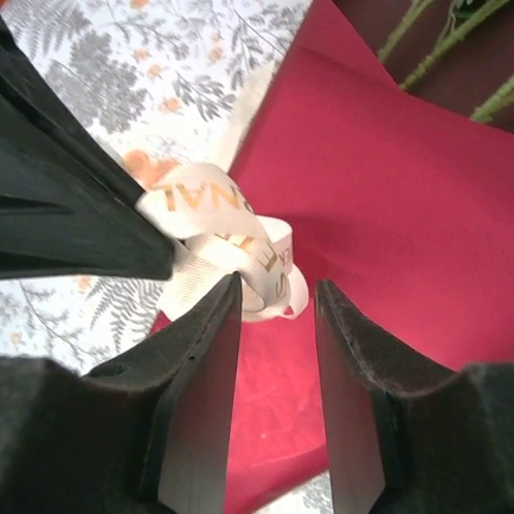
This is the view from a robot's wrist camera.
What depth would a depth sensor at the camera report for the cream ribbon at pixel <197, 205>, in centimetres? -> Depth: 14.1 centimetres.
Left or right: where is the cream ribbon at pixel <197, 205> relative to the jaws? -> It's left for the cream ribbon at pixel <197, 205>.
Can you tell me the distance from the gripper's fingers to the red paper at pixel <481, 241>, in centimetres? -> The gap is 18.0 centimetres.
